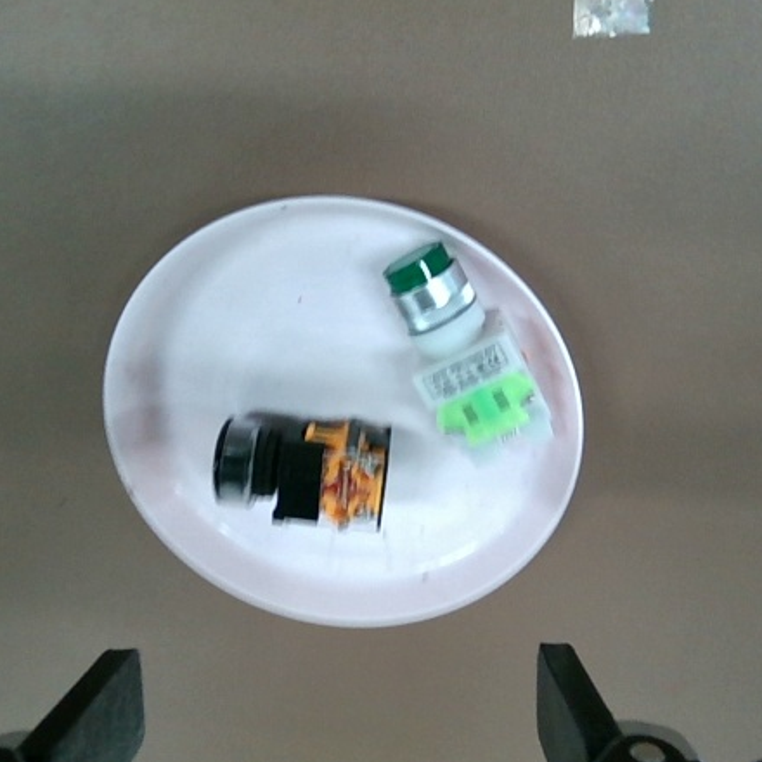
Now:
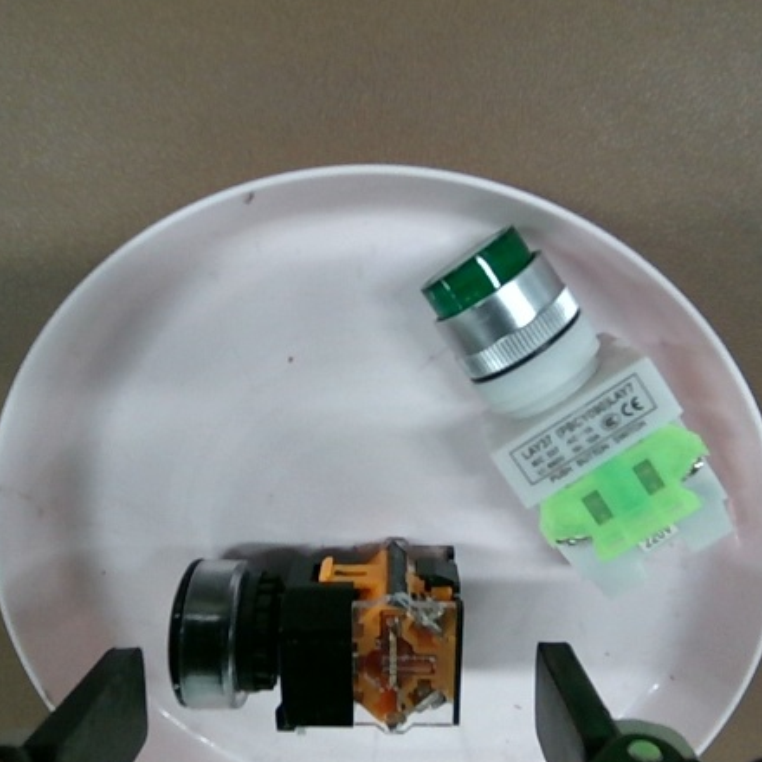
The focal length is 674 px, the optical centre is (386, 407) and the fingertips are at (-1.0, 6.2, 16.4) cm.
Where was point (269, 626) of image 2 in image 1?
[272, 462]
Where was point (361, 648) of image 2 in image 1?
[326, 481]
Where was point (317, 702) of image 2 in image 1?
[298, 507]
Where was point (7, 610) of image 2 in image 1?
[111, 434]
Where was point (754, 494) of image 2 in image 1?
[570, 416]
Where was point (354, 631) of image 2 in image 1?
[322, 470]
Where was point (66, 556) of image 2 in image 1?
[147, 406]
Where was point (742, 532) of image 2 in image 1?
[560, 437]
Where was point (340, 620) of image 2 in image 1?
[315, 464]
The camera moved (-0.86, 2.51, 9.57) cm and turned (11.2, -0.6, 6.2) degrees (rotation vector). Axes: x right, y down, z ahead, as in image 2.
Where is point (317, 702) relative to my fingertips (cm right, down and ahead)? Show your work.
In image 1: (298, 507)
Lens distortion: small
With the camera's turn undone = (298, 507) rotated by (-11.2, 0.6, -6.2) degrees = (320, 656)
Disparity in y = 656 - 702 = -46 px
Pixels from centre = 656 - 407 = 249 px
Depth = (focal length × move down - pixels from centre × move ahead) / disparity = (674 × 2.51 - 249 × 9.57) / (-46) = (1691.74 - 2382.93) / (-46) = -691.19 / (-46) = 15.0 cm
Right of the camera = (x - centre x) × depth / focal length = (317 - 386) × 15.0 / 674 = -1.5 cm
Down from the camera = (y - centre y) × depth / focal length = (702 - 407) × 15.0 / 674 = 6.6 cm
From the fingertips = (right, down, depth) - fingertips = (-1.5, 6.6, 15.0) - (-1.0, 6.2, 16.4) = (-0.5, 0.4, -1.4) cm
Between the fingers? yes
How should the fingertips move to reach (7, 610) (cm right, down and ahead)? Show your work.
In image 1: (111, 434)
Lens distortion: small
With the camera's turn undone = (111, 434) rotated by (-11.2, 0.6, -6.2) degrees = (122, 599)
Disparity in x = 122 - 7 = 115 px
Pixels from centre = 122 - 386 = -264 px
Depth = (focal length × move right - pixels from centre × move ahead) / disparity = (674 × (-0.86) - (-264) × 9.57) / 115 = (-579.64 - (-2526.48)) / 115 = 1946.84 / 115 = 16.9 cm
Right of the camera ≈ -9.6 cm
Down from the camera ≈ 5.2 cm
From the fingertips = (right, down, depth) - fingertips = (-9.6, 5.2, 16.9) - (-1.0, 6.2, 16.4) = (-8.6, -1.0, 0.5) cm
Between the fingers? no
